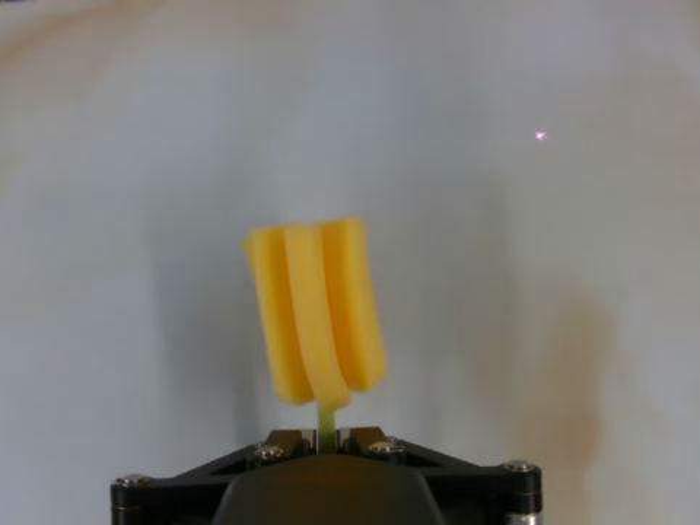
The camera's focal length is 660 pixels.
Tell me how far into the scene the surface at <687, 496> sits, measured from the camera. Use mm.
315 millimetres.
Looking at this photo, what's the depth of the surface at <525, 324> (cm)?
31.5 centimetres.
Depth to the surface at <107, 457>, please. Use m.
0.309 metres.
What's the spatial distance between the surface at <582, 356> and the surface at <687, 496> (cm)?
8.2 centimetres.
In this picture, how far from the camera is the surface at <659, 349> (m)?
0.316 metres.
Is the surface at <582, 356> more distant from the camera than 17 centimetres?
Yep.
